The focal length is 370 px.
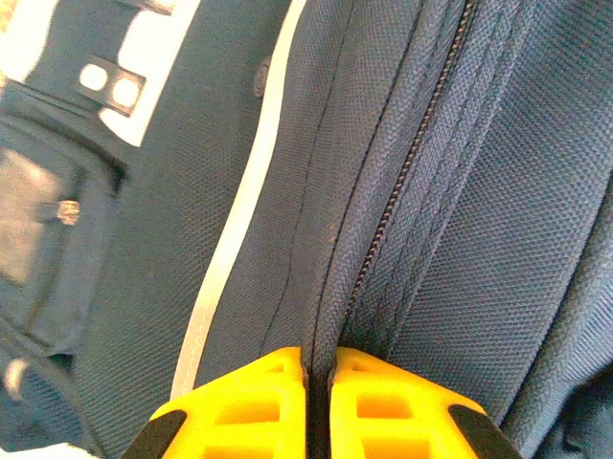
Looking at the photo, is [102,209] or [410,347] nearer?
[410,347]

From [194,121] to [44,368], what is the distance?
18.1 centimetres

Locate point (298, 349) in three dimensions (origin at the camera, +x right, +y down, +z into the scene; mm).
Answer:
(-3, 28, 86)

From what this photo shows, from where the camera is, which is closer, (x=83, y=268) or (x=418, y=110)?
(x=418, y=110)

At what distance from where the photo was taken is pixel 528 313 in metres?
0.080

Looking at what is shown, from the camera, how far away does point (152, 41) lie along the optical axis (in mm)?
212

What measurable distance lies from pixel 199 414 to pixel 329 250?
0.126ft

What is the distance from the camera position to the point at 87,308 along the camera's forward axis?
215 millimetres

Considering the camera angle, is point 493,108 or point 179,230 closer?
point 493,108

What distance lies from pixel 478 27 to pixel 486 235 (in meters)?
0.044

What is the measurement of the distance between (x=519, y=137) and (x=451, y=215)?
23 mm

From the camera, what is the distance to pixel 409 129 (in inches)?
2.97

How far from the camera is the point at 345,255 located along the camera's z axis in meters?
0.076

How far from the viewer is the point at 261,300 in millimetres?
137

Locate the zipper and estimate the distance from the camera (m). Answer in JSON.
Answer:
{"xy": [402, 191], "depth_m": 0.078}

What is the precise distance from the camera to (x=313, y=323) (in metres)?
0.078

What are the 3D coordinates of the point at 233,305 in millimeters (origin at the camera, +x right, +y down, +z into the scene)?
(-31, 30, 149)

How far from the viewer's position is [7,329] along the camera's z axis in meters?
0.240
